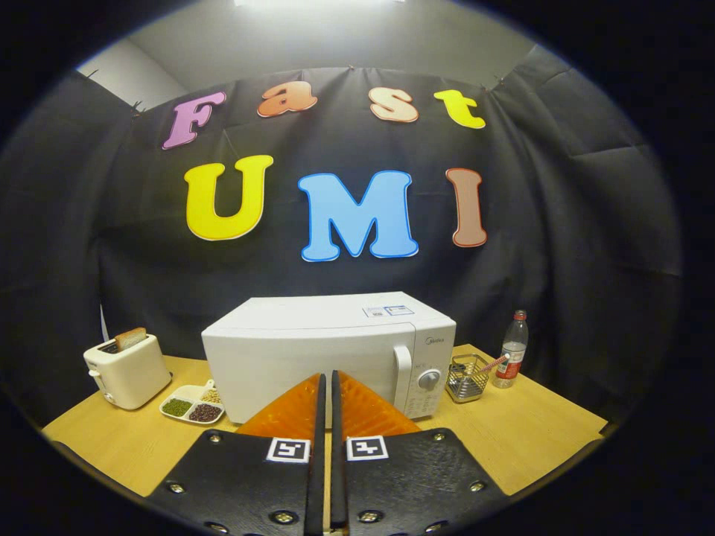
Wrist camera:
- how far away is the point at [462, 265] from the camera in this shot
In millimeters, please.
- 724 mm
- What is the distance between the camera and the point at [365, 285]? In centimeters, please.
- 69.9 cm
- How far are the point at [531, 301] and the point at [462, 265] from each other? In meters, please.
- 0.322 m
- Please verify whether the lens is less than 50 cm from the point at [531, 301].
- No
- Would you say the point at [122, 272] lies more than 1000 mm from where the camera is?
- No
